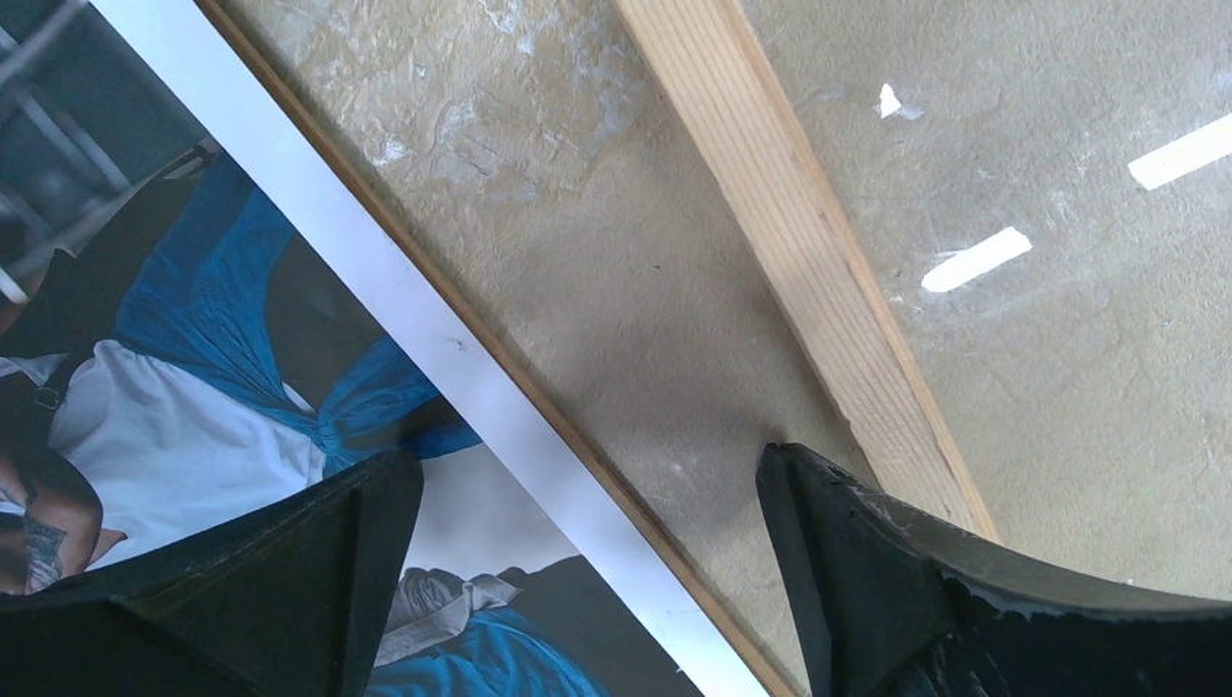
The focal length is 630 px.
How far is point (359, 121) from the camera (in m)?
0.127
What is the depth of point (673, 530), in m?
0.159
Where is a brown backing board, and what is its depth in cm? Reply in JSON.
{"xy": [246, 50], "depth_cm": 12.0}
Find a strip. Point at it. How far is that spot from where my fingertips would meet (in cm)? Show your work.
Where the fingertips would meet: pixel (592, 460), depth ≈ 14.8 cm
Strip: pixel (695, 37), depth ≈ 11.4 cm
Forward = object depth − fingertip depth = 11.4 − 14.8 = -3.4 cm
Right of the fingertips ≈ 2.1 cm
Down from the fingertips ≈ -8.3 cm
Distance = √(forward² + right² + down²) = √((-3.4)² + 2.1² + (-8.3)²) = 9.2 cm
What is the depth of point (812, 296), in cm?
13.0
